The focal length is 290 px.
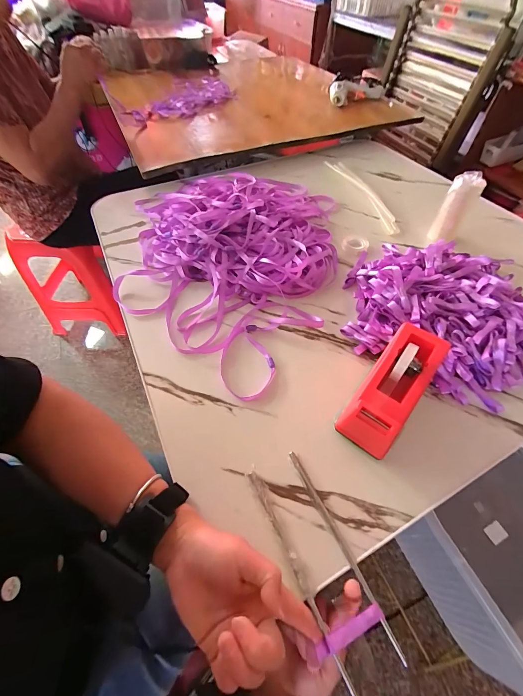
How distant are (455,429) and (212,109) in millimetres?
1049

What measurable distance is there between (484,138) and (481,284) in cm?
143.5

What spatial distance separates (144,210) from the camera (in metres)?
0.613

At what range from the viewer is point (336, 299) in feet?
1.562

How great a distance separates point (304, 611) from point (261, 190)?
66.3cm

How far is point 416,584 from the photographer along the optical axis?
0.865m

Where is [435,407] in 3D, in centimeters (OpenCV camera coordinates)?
(22.1, 7.4, 37.6)

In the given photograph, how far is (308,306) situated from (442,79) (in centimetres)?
173.7

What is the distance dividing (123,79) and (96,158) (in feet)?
1.129

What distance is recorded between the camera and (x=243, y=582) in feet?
0.811

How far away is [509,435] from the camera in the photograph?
1.156 ft

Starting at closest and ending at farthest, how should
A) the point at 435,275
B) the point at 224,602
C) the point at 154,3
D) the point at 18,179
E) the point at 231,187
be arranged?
1. the point at 224,602
2. the point at 435,275
3. the point at 231,187
4. the point at 18,179
5. the point at 154,3

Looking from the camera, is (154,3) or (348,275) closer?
(348,275)

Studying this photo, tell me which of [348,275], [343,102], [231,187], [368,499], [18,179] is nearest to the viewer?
[368,499]

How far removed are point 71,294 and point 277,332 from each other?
1.501 metres

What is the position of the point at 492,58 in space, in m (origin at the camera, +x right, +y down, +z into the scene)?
(0.865, -1.091, 1.058)

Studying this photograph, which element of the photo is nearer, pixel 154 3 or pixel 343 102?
pixel 343 102

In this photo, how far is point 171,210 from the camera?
53.4 centimetres

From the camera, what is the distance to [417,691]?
742mm

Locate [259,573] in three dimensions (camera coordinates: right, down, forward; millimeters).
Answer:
(-1, 180, 243)

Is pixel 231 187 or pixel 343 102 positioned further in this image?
pixel 343 102

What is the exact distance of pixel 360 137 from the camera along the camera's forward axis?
82.8 centimetres

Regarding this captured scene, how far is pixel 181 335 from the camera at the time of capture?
43.5 cm
